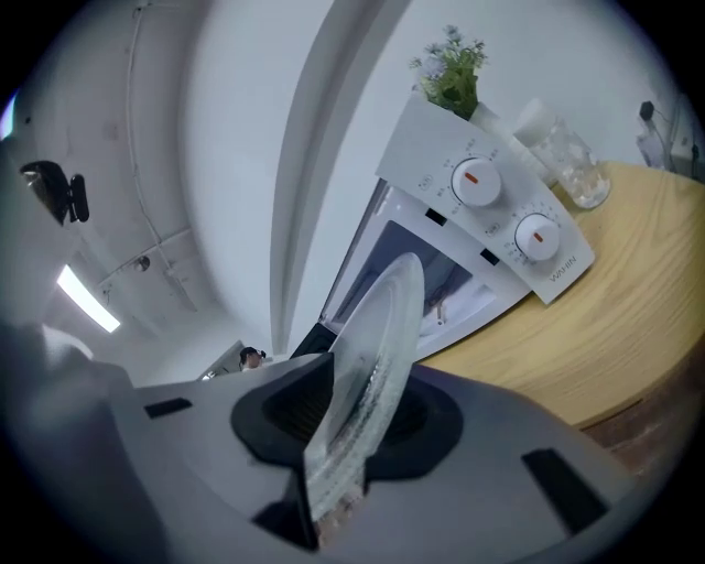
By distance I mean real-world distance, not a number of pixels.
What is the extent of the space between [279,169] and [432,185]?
0.695 metres

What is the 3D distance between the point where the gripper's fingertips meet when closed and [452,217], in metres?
0.147

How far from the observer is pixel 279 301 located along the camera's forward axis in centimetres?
146.5

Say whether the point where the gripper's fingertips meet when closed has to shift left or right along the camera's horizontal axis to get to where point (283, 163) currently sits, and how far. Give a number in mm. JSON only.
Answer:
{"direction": "left", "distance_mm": 279}

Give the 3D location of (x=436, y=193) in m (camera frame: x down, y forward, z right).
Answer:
(-0.073, 0.127, 0.073)

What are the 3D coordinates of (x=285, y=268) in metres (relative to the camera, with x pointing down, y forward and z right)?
(-0.066, 1.181, -0.498)

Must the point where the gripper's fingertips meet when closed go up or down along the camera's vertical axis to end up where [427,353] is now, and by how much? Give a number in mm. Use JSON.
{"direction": "down", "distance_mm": 96}

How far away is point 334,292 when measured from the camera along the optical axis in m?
0.311

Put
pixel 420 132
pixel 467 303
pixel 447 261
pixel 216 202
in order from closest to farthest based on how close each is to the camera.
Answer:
pixel 420 132, pixel 467 303, pixel 447 261, pixel 216 202

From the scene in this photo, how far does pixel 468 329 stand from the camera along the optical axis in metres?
0.224

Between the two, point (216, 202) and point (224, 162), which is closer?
point (224, 162)

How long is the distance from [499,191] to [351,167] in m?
0.644

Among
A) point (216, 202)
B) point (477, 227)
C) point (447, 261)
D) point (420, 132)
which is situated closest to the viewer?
point (420, 132)

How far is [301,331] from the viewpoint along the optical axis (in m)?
1.751

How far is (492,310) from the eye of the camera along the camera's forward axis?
0.189m

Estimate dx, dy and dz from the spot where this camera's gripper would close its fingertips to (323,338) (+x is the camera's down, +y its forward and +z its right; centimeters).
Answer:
(8.9, 26.1, -6.2)

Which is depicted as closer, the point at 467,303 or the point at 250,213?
the point at 467,303

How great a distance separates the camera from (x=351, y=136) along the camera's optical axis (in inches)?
20.73

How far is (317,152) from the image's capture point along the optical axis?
62.4 centimetres

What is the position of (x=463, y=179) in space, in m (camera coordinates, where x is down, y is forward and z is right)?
(-0.074, 0.102, 0.083)

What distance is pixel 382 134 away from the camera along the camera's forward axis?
48.1 cm

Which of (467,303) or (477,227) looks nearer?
(477,227)

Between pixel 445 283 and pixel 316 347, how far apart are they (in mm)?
334

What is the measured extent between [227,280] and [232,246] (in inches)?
31.04

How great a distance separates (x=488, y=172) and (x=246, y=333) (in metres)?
3.466

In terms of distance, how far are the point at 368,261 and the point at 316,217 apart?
0.676m

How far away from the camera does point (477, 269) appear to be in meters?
0.175
